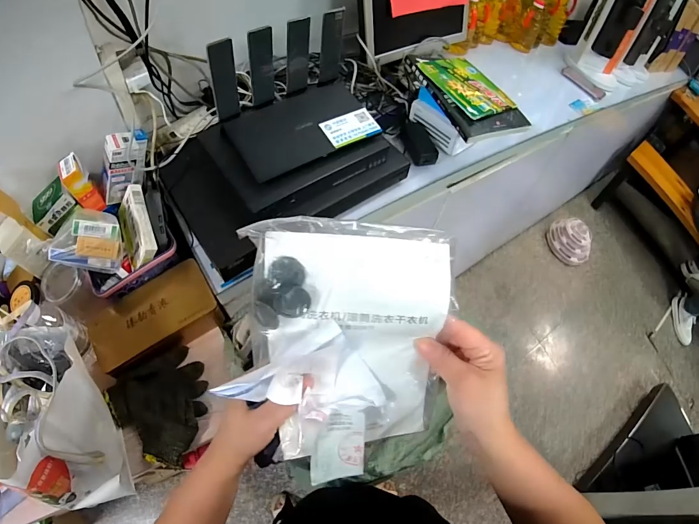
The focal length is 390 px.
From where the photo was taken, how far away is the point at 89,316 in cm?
60.9

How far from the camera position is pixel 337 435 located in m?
0.335

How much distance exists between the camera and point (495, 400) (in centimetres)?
30.3

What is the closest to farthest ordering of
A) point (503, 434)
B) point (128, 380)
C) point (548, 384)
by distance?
1. point (503, 434)
2. point (128, 380)
3. point (548, 384)

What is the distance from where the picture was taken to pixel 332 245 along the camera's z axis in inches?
11.85

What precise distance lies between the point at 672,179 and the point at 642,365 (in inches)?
36.05

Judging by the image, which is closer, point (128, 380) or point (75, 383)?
point (75, 383)

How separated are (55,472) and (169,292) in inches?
13.90

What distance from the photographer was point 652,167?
1404 millimetres

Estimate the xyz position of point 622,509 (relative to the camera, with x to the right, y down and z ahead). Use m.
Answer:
(0.794, 0.678, 0.747)

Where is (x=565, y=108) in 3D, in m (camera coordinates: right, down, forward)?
(0.797, -0.595, 1.226)

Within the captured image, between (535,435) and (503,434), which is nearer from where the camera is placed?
(503,434)

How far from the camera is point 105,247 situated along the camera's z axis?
1.702ft

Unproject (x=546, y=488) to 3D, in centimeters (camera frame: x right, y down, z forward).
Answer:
(17.9, 19.8, 27.6)

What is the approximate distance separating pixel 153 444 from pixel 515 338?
4.509 feet

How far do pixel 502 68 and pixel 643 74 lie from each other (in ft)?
2.177

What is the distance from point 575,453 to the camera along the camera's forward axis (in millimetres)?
1189

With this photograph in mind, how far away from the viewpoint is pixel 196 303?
1.971 feet

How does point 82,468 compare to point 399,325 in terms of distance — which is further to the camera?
point 82,468

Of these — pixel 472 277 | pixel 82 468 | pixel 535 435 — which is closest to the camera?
pixel 82 468

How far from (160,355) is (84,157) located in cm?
39.2

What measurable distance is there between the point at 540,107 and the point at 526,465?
4.772ft

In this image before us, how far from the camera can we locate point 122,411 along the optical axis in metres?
0.555
